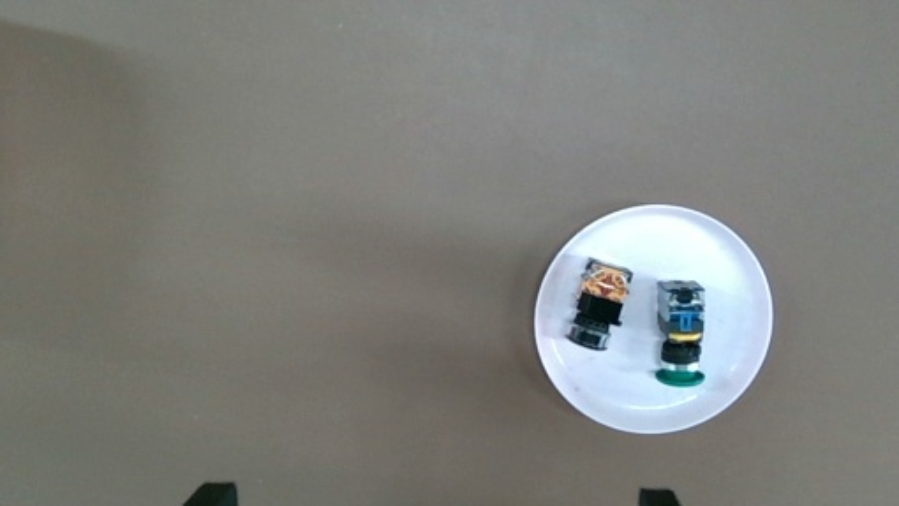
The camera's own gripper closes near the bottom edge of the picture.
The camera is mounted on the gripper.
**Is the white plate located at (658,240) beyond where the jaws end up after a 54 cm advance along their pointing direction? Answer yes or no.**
No

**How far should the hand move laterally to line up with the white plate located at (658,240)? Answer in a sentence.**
Measured left/right from the fingertips, the white plate located at (658,240) sits 0.148 m to the right.

